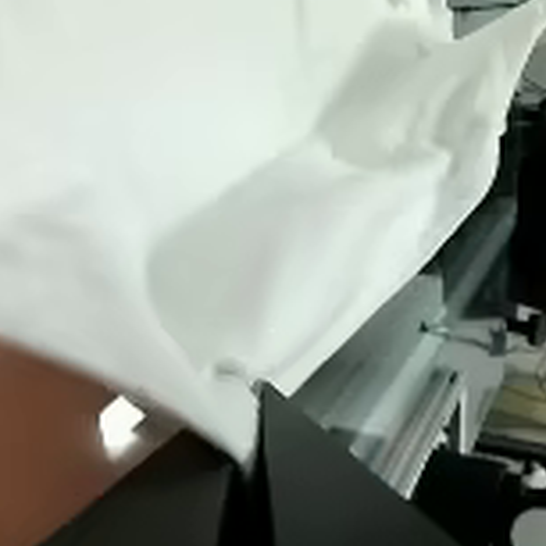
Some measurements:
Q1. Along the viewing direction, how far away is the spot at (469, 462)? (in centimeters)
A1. 82.0 centimeters

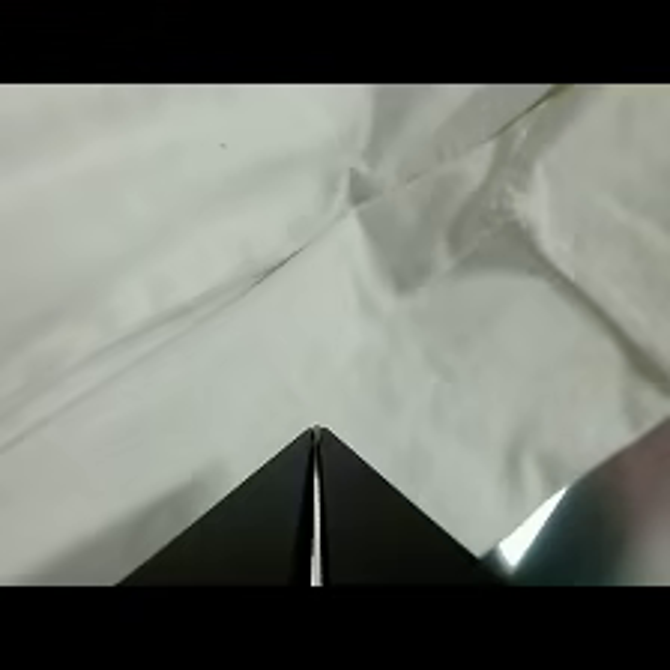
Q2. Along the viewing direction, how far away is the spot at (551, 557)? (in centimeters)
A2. 33.4 centimeters

